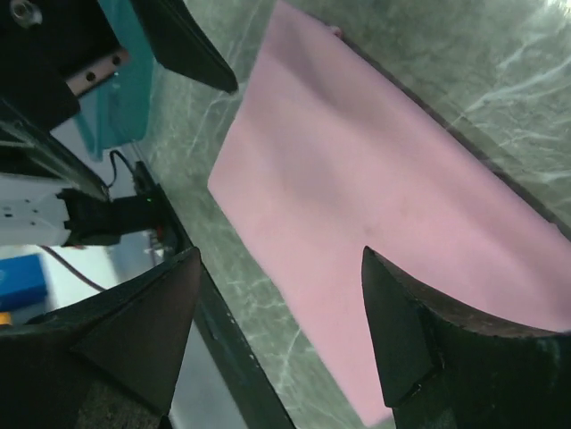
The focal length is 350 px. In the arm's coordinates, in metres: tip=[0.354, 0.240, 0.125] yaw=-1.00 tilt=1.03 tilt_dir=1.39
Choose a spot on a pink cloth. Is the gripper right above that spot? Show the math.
Pink cloth: at (334, 165)
Going straight down, the gripper lands at: (412, 217)
Error right in the image ~ -0.064 m
Error up in the image ~ 0.024 m
Image right, in the arm's axes = (cos(yaw), sin(yaw)) = (cos(-1.00), sin(-1.00)) = (0.540, -0.841)
Image up, in the arm's axes = (-sin(yaw), cos(yaw)) = (0.841, 0.540)
Move = error right * image right + error up * image up = -0.064 * (0.540, -0.841) + 0.024 * (0.841, 0.540) = (-0.014, 0.067) m
Target = tip + move = (0.354, 0.240) + (-0.014, 0.067) = (0.340, 0.307) m
Distance to move = sqrt((-0.014)**2 + 0.067**2) = 0.068 m
Lined up (within 0.02 m)? 0.068 >= 0.02, so no
